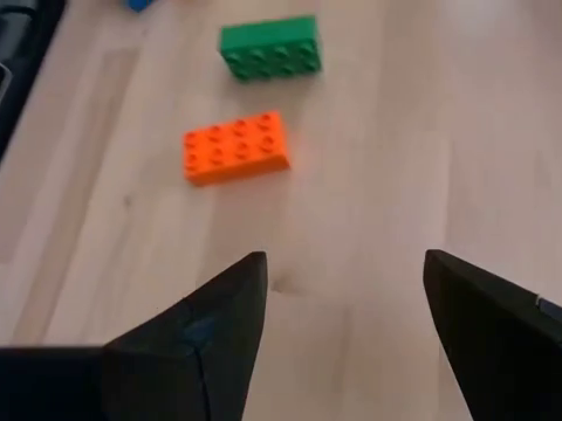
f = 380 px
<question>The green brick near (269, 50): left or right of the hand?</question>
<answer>left</answer>
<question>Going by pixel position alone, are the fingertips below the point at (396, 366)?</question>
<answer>no</answer>
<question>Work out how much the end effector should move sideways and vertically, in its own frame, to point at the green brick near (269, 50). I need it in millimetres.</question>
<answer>left by 35 millimetres, up by 66 millimetres</answer>
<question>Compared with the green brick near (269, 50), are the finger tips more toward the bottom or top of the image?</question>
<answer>bottom</answer>
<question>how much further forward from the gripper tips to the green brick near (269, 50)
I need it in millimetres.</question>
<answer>167 millimetres</answer>
